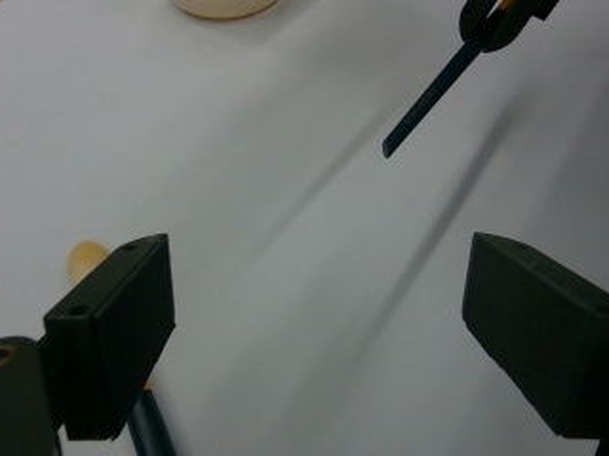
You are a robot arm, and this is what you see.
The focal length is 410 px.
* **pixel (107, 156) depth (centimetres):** 24.4
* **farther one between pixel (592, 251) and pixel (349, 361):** pixel (592, 251)
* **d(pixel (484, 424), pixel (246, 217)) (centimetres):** 14.2
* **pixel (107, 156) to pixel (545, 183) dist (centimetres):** 25.2
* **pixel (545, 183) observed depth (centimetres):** 23.2
